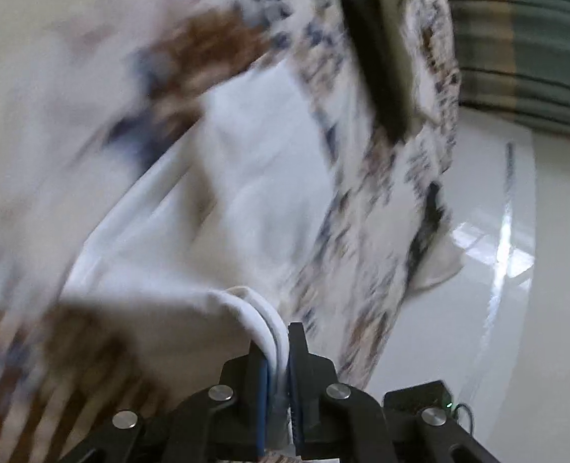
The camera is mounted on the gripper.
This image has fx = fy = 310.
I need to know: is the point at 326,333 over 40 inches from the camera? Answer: Nope.
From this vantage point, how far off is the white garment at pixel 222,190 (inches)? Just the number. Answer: 7.2
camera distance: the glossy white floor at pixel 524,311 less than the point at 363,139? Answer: Nope.
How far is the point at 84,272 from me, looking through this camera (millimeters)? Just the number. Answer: 135
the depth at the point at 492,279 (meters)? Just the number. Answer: 1.053
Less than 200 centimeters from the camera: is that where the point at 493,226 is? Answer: Yep.
